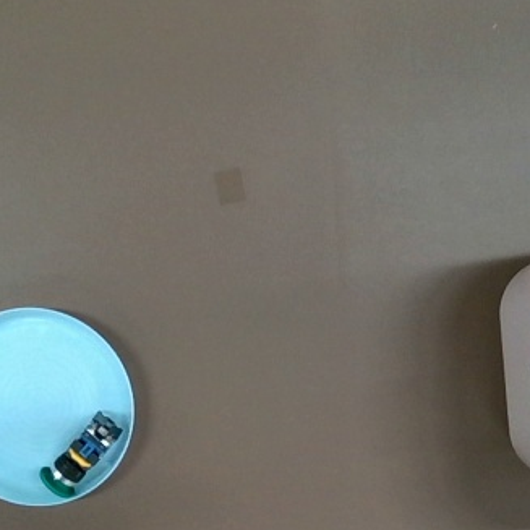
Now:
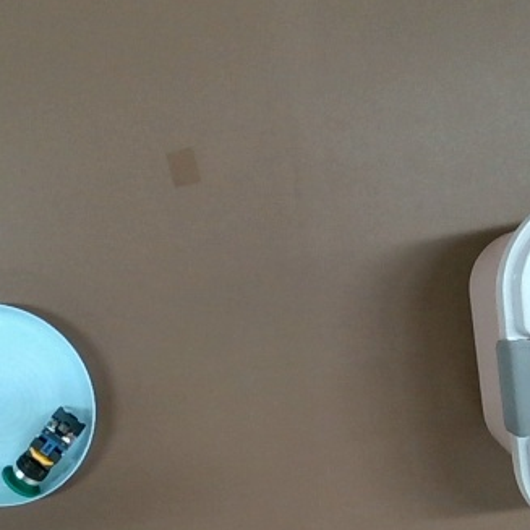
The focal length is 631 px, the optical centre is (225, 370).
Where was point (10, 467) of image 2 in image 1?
[48, 468]
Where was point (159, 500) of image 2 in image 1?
[190, 506]
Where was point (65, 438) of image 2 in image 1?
[104, 441]
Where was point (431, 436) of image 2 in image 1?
[458, 454]
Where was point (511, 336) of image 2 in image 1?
out of view
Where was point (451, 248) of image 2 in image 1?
[483, 273]
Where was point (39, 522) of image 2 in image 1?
[73, 523]
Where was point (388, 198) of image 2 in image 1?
[424, 223]
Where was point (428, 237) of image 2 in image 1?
[461, 262]
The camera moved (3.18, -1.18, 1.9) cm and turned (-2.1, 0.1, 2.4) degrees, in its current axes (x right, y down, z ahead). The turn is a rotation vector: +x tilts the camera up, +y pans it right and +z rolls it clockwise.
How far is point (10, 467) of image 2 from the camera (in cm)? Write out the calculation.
Same point in image 1: (48, 468)
Lens distortion: small
Corrected for the turn = (48, 468) rotated by (2.1, -0.1, -2.4) degrees = (51, 452)
Disparity in x = 51 - 10 = 41 px
Pixels from centre = 51 - 225 = -174 px
Depth = (focal length × move right - pixels from centre × move ahead) / disparity = (631 × 3.18 - (-174) × 1.9) / 41 = (2006.58 - (-330.6)) / 41 = 2337.18 / 41 = 57.0 cm
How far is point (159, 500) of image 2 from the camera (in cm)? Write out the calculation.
Same point in image 1: (190, 506)
Lens distortion: small
Corrected for the turn = (190, 506) rotated by (2.1, -0.1, -2.4) degrees = (194, 483)
Disparity in x = 194 - 159 = 35 px
Pixels from centre = 194 - 225 = -31 px
Depth = (focal length × move right - pixels from centre × move ahead) / disparity = (631 × 3.18 - (-31) × 1.9) / 35 = (2006.58 - (-58.9)) / 35 = 2065.48 / 35 = 59.0 cm
